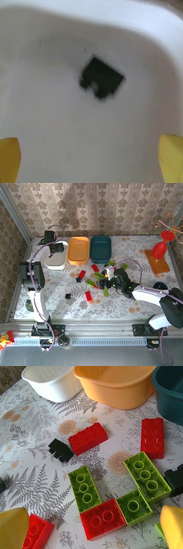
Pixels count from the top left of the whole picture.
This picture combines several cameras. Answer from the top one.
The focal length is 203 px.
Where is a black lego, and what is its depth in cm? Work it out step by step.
Position in the image: (100, 77)
Opposite edges: (84, 68), (117, 90)
Span in the image = sqrt((117 - 84)^2 + (90 - 68)^2) = 40 px
Real span ≈ 3.0 cm
Depth = focal length * real span / span in the image = 203 * 3.0 / 40 = 15.2 cm
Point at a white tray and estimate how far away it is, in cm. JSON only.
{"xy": [166, 36], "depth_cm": 14.9}
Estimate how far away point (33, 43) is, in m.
0.186
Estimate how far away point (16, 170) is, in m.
0.090
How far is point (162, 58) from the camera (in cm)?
17.5
